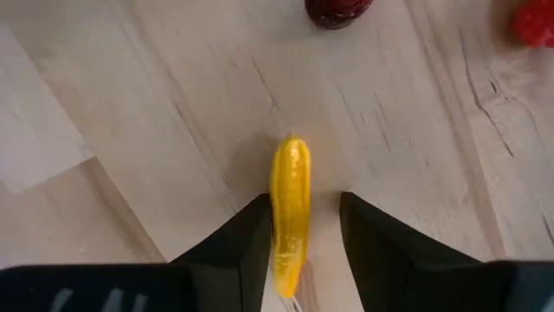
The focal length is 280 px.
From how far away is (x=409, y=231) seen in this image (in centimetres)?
7.2

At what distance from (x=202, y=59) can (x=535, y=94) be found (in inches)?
4.34

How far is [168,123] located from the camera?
0.101m

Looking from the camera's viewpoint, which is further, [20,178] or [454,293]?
[20,178]

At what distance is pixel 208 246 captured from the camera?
0.213ft

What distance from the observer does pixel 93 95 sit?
10.0cm

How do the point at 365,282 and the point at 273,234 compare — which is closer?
the point at 365,282

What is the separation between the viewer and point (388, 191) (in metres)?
0.104

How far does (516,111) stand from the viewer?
0.304 ft

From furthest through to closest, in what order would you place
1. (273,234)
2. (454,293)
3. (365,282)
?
(273,234) > (365,282) > (454,293)

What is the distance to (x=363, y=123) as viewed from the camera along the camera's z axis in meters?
0.097

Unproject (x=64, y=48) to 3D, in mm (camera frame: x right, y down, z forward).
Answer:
(-75, -37, 95)

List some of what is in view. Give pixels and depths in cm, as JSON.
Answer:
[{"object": "yellow banana", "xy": [290, 212], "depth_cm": 9.7}]

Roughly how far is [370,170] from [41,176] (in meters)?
0.130

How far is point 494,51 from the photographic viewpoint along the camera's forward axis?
8.7cm

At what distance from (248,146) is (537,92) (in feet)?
0.321

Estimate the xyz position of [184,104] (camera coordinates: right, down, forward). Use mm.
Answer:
(-35, -18, 99)
